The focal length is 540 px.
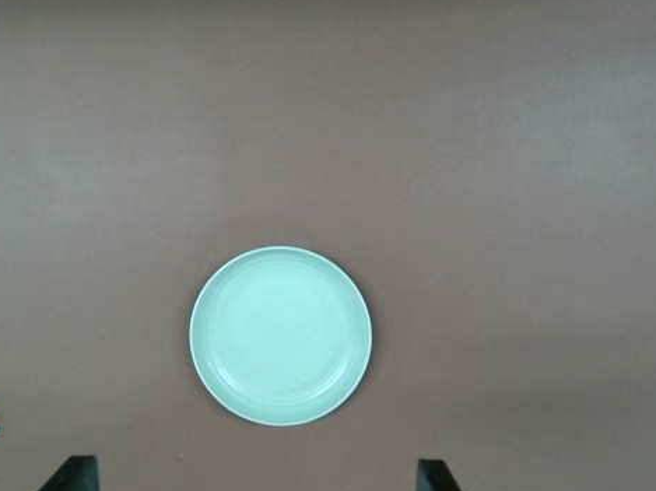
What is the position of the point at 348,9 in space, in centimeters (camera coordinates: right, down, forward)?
(2.2, -25.5, 59.9)

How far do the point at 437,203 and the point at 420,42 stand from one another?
6.87 inches

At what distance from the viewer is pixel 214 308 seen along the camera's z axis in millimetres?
593

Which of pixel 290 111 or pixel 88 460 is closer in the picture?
pixel 88 460

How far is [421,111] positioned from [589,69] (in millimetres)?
186

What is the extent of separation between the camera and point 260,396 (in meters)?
0.602

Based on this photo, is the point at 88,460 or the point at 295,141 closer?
the point at 88,460

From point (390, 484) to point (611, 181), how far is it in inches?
16.59

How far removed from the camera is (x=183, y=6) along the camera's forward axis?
0.593m

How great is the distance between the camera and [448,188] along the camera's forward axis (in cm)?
60.8

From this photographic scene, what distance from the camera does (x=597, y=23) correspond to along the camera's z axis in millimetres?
607

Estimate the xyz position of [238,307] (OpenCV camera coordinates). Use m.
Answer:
(-0.100, 0.069, 0.599)

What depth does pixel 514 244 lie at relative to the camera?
61.2cm

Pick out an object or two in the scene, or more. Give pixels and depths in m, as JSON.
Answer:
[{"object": "mint-green plate", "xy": [283, 337], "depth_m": 0.603}]

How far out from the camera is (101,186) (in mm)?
597

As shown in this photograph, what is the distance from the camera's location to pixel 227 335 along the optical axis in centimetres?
59.9

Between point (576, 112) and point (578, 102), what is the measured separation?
0.41 inches
